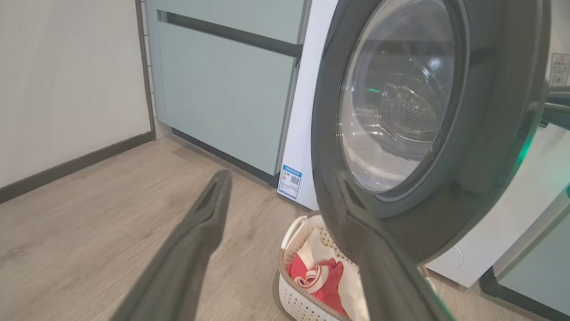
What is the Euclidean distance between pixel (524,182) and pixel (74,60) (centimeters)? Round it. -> 117
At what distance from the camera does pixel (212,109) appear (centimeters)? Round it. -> 84
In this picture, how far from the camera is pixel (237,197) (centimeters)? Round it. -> 87
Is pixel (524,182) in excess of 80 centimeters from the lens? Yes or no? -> no
